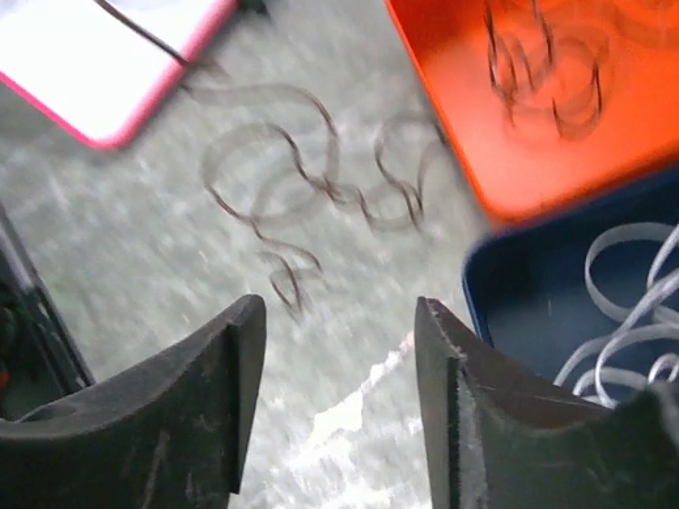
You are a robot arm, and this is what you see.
> How far apart are point <523, 391> and point <404, 423> in real space, point to point? Tell me briefly.
Looks like 24.4 cm.
> Checking: how far is point <527, 385> from my camera right now? Tell me briefly.
Approximately 8.4 cm.
> Relative to the camera, is point <523, 391> farther off than point <179, 119>?
no
> Which is the closer of the two, point <230, 425> or point <650, 109>? Tell me briefly.
Point <230, 425>.
> What is the distance between the camera and point <404, 423>? Tell me briefly.
31.4 cm.
> Looking at this photo, what's the depth of point <376, 45>? Answer in a sentence.
The depth is 39.5 cm.
